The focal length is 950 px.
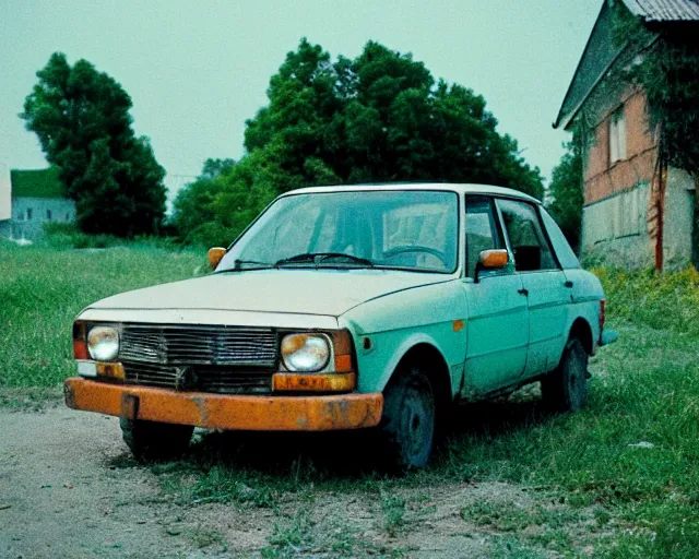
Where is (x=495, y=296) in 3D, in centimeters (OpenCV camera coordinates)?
(92, 11, 596)

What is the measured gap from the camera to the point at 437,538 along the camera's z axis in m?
4.20

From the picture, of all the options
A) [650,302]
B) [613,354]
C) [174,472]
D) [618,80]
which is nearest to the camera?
[174,472]

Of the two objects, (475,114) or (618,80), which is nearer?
(618,80)

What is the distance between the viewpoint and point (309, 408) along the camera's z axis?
14.9ft

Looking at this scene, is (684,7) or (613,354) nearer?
(613,354)

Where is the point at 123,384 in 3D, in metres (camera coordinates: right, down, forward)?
(-1.21, 0.57, 5.09)

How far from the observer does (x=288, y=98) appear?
42.8m

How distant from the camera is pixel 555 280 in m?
6.96

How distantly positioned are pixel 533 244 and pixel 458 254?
1497 mm

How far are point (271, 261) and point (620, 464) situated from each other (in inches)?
95.1

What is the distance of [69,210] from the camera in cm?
7312

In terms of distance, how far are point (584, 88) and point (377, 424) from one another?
20083 millimetres

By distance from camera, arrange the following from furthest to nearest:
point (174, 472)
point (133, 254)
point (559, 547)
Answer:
point (133, 254)
point (174, 472)
point (559, 547)

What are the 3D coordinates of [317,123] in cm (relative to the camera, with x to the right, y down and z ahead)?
(-141, -682, 4153)

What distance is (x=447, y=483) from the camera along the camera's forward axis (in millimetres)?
5152

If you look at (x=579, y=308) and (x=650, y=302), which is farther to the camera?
(x=650, y=302)

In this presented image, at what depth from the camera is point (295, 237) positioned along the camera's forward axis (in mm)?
6105

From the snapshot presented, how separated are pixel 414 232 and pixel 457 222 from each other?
27 cm

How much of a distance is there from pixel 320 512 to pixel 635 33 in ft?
52.0

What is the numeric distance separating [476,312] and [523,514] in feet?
5.02

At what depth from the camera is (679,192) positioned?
56.6 ft

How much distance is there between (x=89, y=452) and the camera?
6.09 metres
